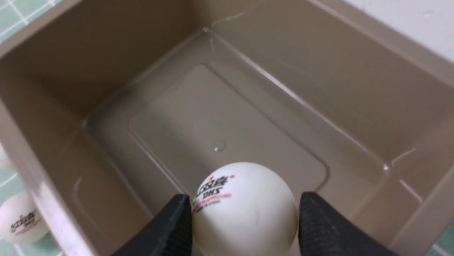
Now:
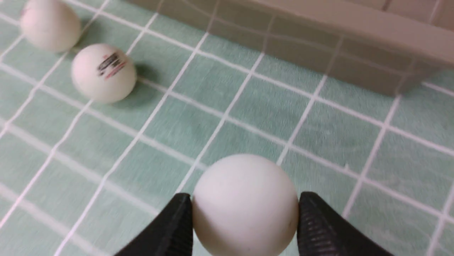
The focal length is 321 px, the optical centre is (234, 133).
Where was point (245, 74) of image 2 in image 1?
hidden
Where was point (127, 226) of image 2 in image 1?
out of view
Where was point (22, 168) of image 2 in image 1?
out of view
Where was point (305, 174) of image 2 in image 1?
out of view
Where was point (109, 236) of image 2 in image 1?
out of view
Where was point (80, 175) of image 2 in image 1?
out of view
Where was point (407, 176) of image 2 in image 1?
out of view
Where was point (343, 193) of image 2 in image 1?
out of view
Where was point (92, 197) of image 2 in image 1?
out of view
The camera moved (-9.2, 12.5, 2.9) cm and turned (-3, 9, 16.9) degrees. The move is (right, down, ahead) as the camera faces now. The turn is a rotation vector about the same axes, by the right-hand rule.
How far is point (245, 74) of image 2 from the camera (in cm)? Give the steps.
Match in image 1: hidden, so can't triangulate
Estimated depth: about 21.6 cm
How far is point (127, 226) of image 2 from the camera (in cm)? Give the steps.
Match in image 1: out of view, so can't triangulate
Estimated depth: about 19.0 cm
